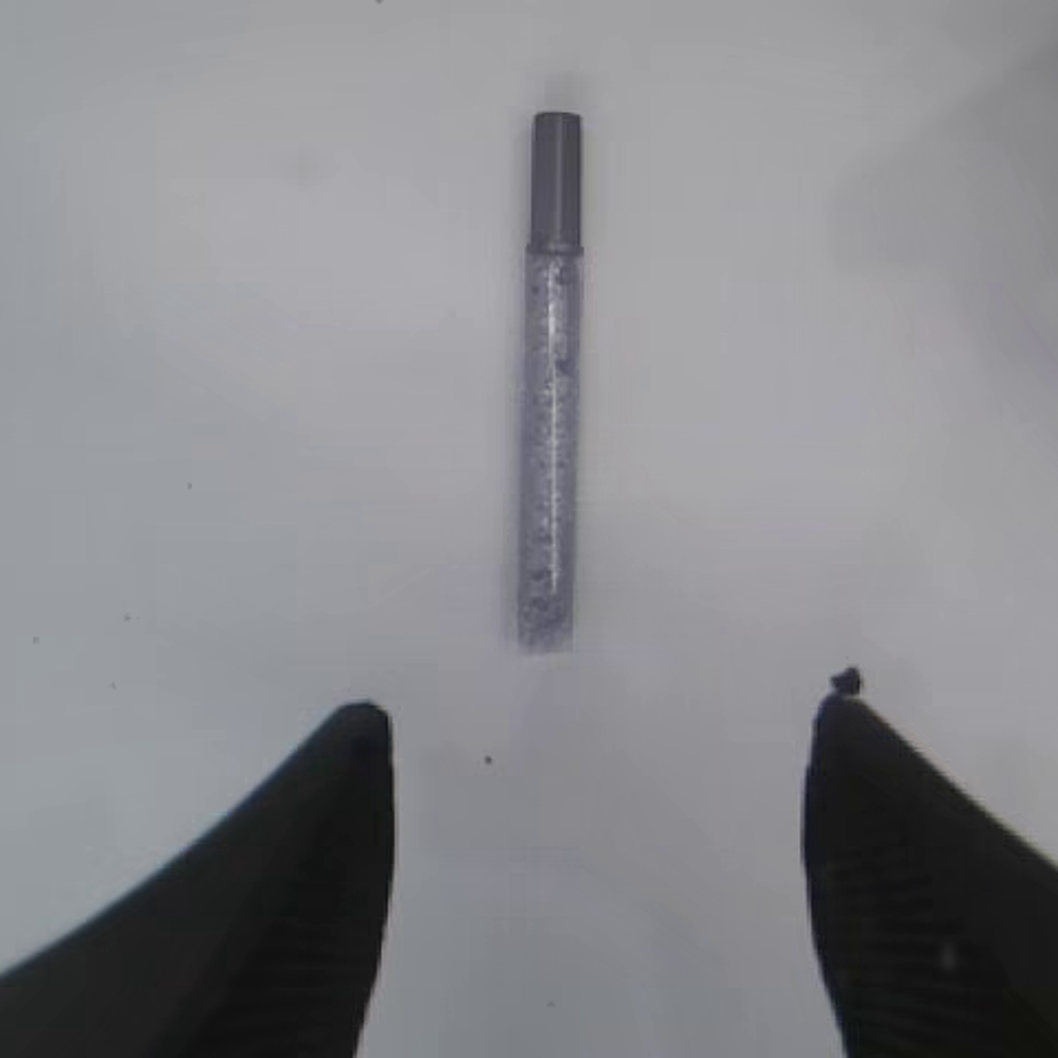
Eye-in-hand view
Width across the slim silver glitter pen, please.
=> 0.014 metres.
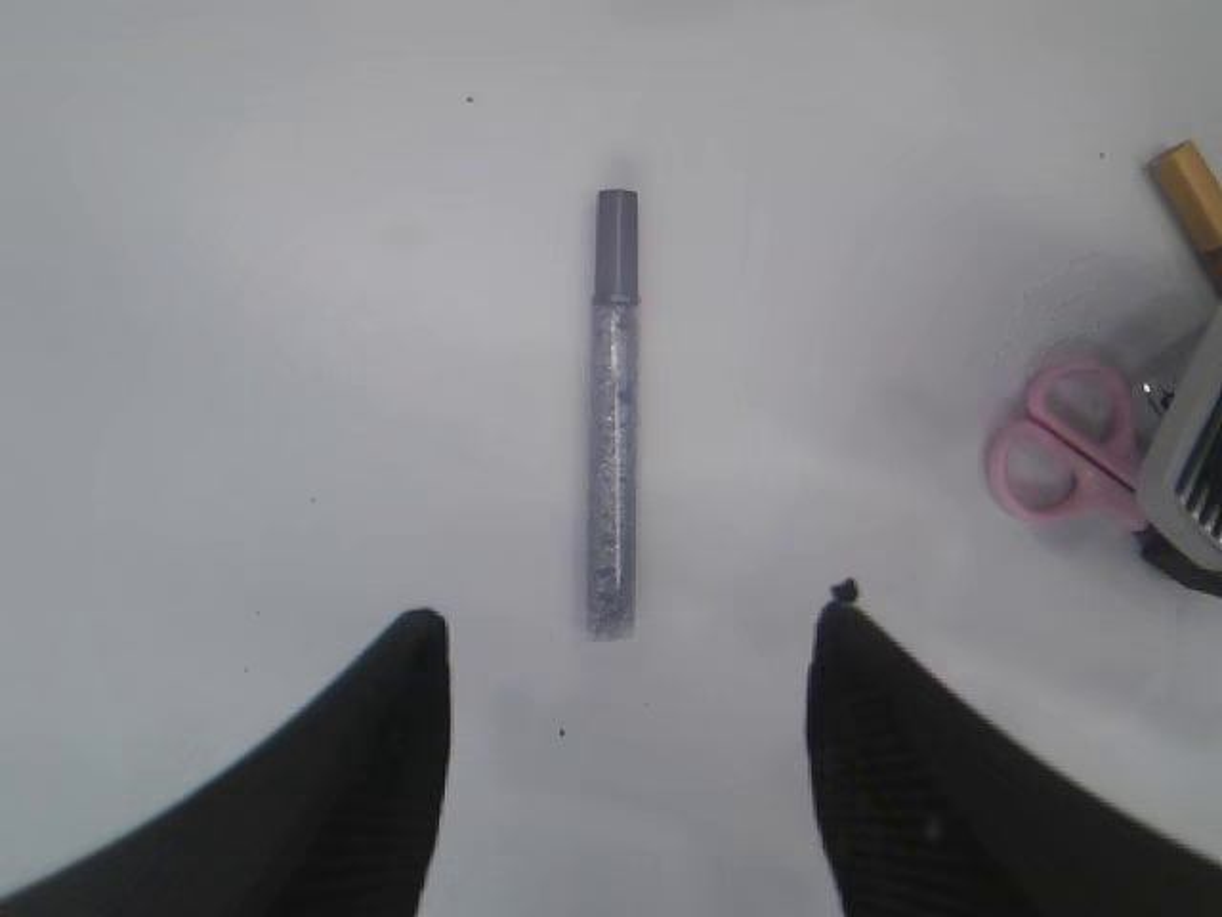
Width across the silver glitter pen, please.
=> 0.014 metres.
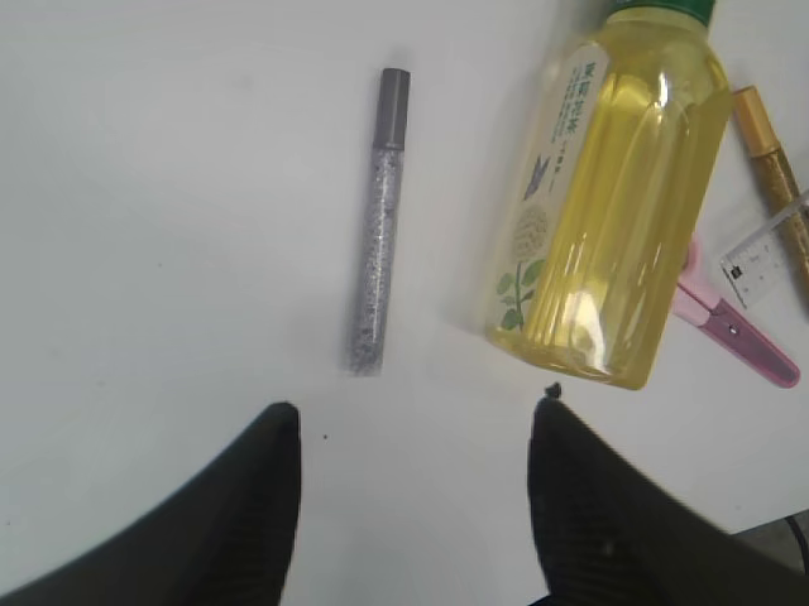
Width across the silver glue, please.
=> 0.014 metres.
